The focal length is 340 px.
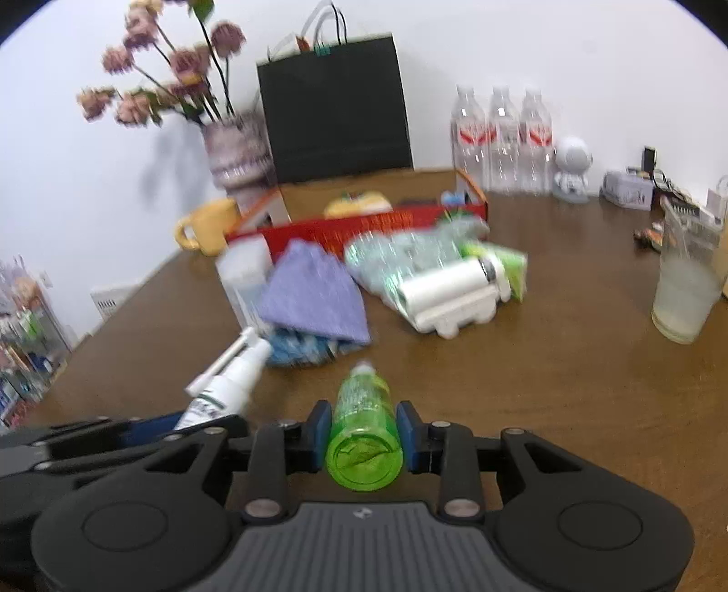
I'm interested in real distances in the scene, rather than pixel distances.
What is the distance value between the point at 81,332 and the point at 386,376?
162.6 cm

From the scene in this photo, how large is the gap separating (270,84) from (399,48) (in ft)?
0.843

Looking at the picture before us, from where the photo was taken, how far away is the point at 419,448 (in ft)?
0.306

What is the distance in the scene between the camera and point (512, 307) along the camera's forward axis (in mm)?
305

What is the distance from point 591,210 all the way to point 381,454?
24.84 inches

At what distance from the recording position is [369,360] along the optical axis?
0.906ft

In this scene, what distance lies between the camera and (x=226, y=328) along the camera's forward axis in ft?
1.141

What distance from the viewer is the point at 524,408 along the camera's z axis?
0.693ft

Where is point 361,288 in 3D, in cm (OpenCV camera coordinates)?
(-0.5, -4.3, 36.6)

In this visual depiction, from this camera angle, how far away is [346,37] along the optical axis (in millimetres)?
478

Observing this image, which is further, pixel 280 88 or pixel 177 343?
pixel 280 88

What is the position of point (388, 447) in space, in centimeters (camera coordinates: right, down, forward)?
(0.7, 4.0, 10.8)

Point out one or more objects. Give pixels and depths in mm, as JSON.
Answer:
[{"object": "purple cloth", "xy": [314, 291], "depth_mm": 305}, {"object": "white lint roller", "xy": [450, 291], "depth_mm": 262}, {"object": "white figurine", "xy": [570, 168], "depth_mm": 520}, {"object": "green bottle", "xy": [364, 432], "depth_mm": 108}, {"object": "bubble-wrap bag", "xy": [401, 254], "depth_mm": 326}, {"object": "red cardboard box", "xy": [364, 227], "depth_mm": 375}]

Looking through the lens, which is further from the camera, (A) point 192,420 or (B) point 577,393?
(B) point 577,393

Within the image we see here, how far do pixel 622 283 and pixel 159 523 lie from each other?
0.434m

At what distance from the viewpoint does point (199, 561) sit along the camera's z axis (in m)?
0.038

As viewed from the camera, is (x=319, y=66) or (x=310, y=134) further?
(x=310, y=134)

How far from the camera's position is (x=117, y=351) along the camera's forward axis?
35.1 centimetres
